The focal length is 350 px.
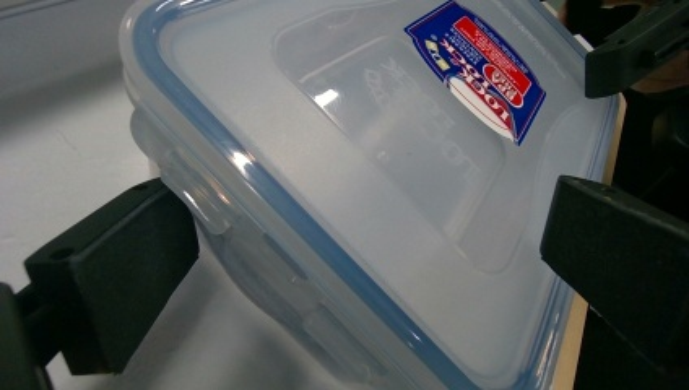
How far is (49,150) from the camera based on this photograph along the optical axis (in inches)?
4.53

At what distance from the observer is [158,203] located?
0.236 feet

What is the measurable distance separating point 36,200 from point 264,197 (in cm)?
9.4

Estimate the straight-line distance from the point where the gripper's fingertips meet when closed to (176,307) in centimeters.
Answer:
7.2

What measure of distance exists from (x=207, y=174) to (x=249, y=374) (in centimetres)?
8.0

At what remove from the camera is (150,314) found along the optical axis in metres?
0.071

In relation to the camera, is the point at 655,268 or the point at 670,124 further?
the point at 670,124

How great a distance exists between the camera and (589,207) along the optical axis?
0.077 metres

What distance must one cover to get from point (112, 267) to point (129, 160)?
0.079m

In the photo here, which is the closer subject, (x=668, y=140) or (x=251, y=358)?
(x=251, y=358)

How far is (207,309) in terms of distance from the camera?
116 mm

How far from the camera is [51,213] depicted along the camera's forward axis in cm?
10.8

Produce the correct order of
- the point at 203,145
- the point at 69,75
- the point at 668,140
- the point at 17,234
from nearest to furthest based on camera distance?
1. the point at 203,145
2. the point at 17,234
3. the point at 69,75
4. the point at 668,140

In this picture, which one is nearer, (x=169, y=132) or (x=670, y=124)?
(x=169, y=132)

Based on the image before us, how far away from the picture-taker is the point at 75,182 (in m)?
0.114

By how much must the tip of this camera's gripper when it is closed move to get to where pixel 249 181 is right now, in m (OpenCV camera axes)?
(-0.026, -0.004, -0.051)

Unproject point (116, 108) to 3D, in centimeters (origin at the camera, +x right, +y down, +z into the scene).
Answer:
(-8.5, -3.3, 13.1)

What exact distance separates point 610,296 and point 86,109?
0.165 m

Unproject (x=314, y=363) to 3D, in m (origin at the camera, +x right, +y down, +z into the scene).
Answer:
(-0.011, 0.059, 0.124)

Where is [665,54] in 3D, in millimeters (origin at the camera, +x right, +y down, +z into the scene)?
(140, -62, 153)

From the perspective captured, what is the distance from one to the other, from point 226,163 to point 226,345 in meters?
0.078

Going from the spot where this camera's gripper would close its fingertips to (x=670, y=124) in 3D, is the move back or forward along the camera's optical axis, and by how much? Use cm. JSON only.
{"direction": "forward", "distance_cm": 21.8}

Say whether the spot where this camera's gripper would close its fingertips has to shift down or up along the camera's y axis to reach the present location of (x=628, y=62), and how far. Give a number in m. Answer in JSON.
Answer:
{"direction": "up", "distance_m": 0.059}

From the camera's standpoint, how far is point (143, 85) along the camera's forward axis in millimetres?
64

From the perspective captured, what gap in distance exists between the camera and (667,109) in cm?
34.6

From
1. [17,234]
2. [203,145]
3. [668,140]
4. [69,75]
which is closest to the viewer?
[203,145]
